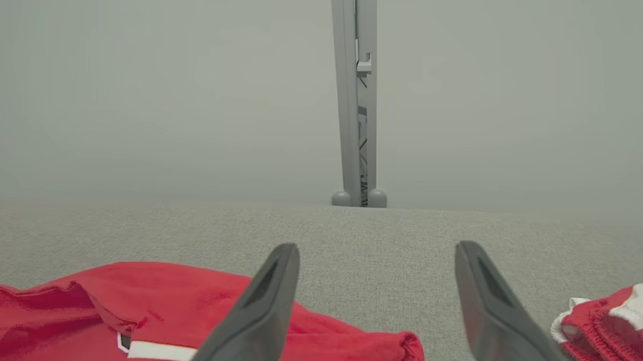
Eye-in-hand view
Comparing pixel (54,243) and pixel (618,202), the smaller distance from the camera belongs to pixel (54,243).
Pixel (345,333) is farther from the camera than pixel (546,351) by 17.0 centimetres.
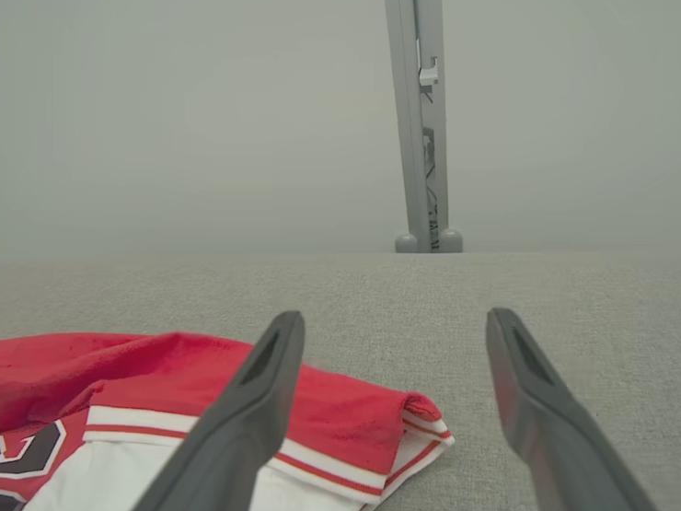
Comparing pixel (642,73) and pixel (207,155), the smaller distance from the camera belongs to pixel (642,73).
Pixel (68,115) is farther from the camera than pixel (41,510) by 58.8 centimetres.
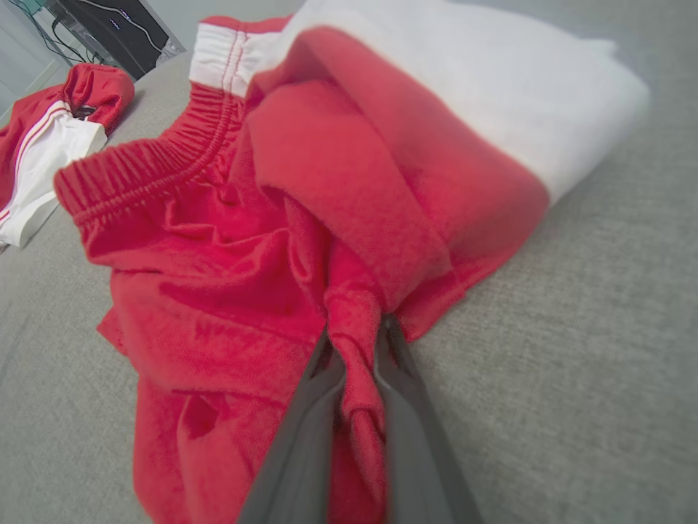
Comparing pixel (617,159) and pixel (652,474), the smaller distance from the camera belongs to pixel (652,474).
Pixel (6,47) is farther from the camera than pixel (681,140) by 200.3 centimetres.
